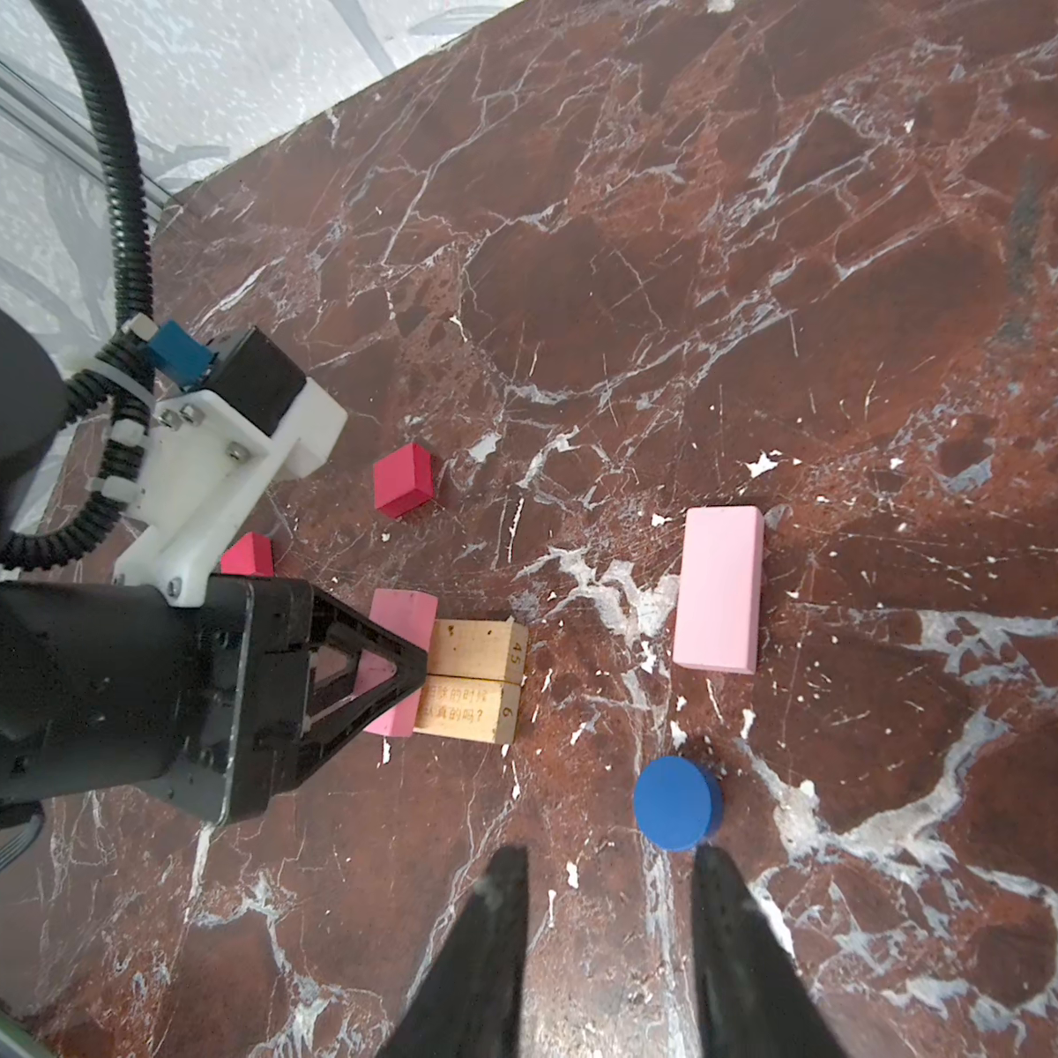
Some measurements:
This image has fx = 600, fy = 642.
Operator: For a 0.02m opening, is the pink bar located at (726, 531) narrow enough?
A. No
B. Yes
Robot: A
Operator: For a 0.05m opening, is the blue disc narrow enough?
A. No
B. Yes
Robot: B
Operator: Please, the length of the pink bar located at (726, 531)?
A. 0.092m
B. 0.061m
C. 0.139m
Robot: B
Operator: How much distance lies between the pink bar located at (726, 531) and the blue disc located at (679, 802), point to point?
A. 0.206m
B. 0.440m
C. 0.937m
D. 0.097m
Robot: D
